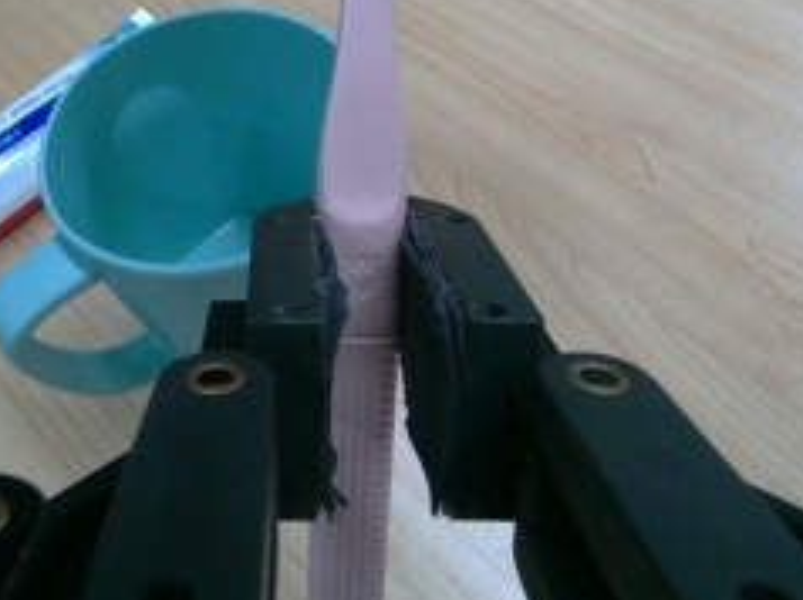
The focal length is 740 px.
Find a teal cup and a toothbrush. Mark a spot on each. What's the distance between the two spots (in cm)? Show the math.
Teal cup: pixel (183, 126), depth ≈ 23.4 cm
Toothbrush: pixel (362, 129), depth ≈ 9.5 cm
Offset across the image ≈ 4.8 cm
Depth offset = 23.4 − 9.5 = 13.9 cm
Total distance = √(offset across the image² + depth offset²) = √(4.8² + 13.9²) = 14.7 cm
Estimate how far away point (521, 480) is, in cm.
7.6
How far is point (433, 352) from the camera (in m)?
0.082
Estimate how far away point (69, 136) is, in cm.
20.1
